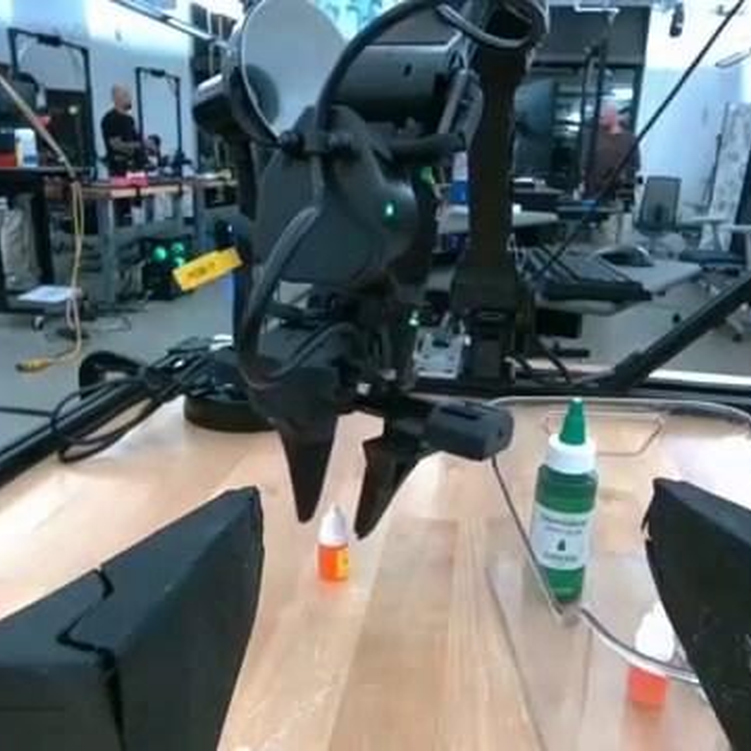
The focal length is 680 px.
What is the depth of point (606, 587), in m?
0.429
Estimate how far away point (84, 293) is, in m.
4.545
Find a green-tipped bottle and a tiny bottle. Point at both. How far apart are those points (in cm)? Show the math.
Green-tipped bottle: at (570, 480), depth: about 38.4 cm
Tiny bottle: at (332, 535), depth: about 42.8 cm
Difference in the image plane: about 14.5 cm
Depth difference = 42.8 - 38.4 = 4.4 cm
Straight-line distance = sqrt(difference in the image plane^2 + depth difference^2) = sqrt(14.5^2 + 4.4^2) = 15.2 cm
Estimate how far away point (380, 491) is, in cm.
38.8
